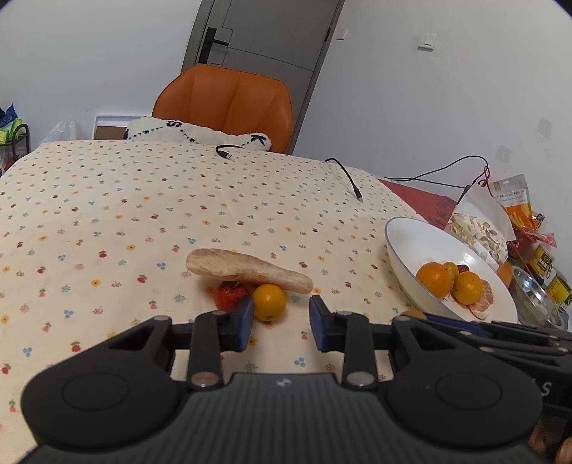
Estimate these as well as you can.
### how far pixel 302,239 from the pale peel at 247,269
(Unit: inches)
4.9 in

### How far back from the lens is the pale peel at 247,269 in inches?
6.8 in

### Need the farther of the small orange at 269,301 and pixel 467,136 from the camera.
Pixel 467,136

